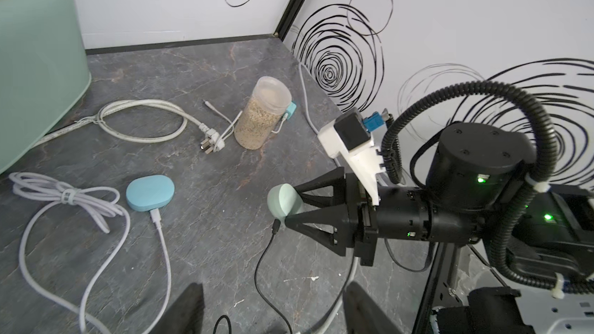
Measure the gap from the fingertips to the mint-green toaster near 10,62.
31.4 centimetres
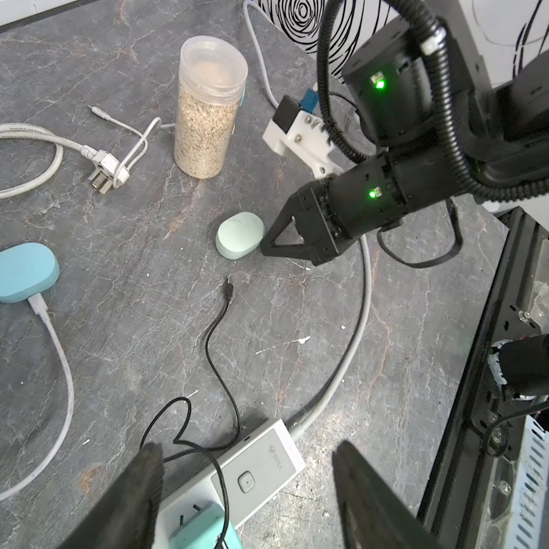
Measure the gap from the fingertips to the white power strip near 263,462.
19.1 centimetres
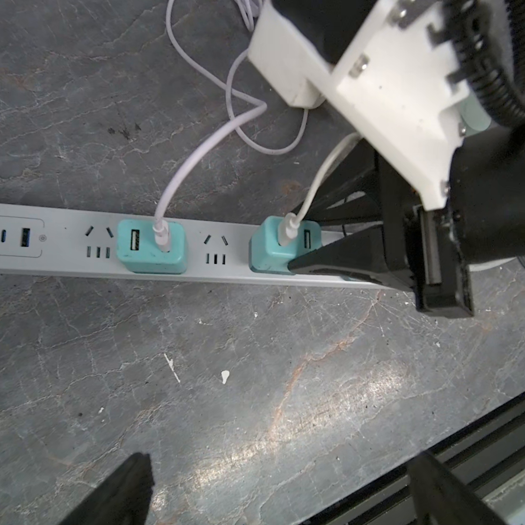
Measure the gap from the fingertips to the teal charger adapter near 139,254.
15.0 centimetres
